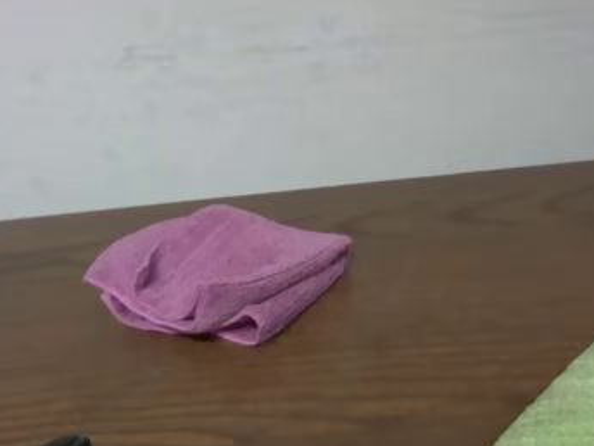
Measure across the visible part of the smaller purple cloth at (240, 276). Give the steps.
Actual size ≈ 18.0 cm
Edges: (100, 255), (326, 289)
Size in the image = sqrt((326 - 100)^2 + (289 - 255)^2) = 229 px
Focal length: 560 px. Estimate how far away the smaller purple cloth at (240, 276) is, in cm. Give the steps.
Depth = focal length * actual size / size in the image = 560 * 18.0 / 229 = 44.0 cm
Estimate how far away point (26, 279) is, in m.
0.50
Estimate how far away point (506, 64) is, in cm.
61.7
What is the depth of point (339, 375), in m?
0.36
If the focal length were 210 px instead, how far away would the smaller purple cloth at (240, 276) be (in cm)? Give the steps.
Depth = focal length * actual size / size in the image = 210 * 18.0 / 229 = 16.5 cm
